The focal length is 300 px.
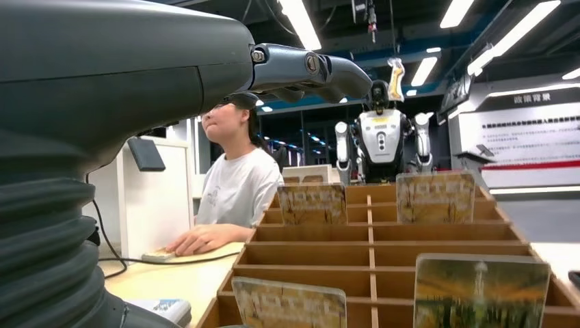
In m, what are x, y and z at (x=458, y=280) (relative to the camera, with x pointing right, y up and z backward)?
(0.070, -0.047, -0.121)

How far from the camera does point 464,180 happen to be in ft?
0.633

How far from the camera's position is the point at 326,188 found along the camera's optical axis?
21.2 centimetres

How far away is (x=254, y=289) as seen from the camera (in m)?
0.127

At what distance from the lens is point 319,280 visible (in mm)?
176

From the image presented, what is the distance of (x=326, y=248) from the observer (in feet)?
0.642

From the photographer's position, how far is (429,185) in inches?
7.83

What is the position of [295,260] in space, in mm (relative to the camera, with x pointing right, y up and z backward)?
(4, -65, -204)

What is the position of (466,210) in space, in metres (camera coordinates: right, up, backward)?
(0.117, -0.029, -0.196)

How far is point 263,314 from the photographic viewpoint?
0.131 meters

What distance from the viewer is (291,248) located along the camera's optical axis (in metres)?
0.203

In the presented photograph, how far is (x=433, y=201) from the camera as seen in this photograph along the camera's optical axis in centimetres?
20.0
